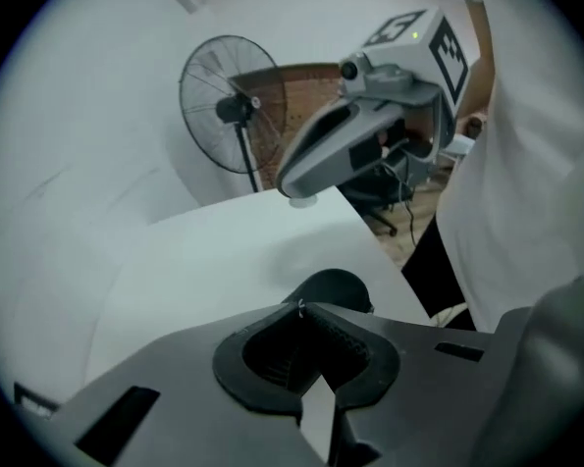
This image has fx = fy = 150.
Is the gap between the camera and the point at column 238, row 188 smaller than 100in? Yes
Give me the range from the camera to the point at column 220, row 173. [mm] Approx. 1001mm
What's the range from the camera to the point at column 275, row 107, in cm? Approx. 82.3cm
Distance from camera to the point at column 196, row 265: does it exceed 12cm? Yes
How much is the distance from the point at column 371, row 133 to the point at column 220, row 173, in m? Approx. 1.162m
